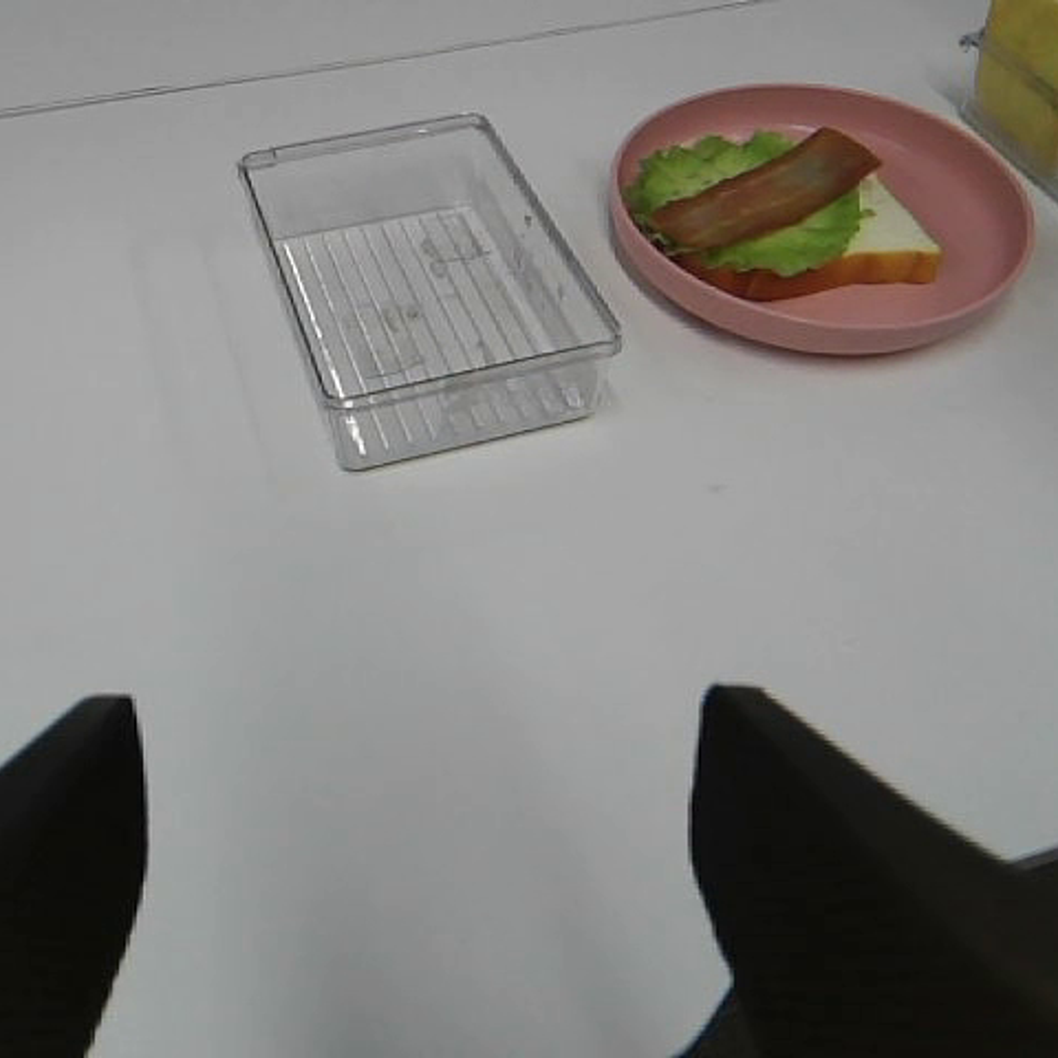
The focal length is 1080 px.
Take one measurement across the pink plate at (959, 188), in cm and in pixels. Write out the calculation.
Physical size: about 20.4 cm
Edge pixels: (612, 184), (1027, 254)
Size in the image = sqrt((1027 - 612)^2 + (254 - 184)^2) = 421 px
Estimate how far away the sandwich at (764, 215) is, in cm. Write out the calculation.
Physical size: about 13.6 cm
Edge pixels: (641, 228), (897, 201)
Size in the image = sqrt((897 - 641)^2 + (228 - 201)^2) = 257 px
Distance = focal length * physical size / size in the image = 1080 * 13.6 / 257 = 57.2 cm
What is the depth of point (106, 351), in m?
0.529
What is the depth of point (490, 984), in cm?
33.9
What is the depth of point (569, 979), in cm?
34.0
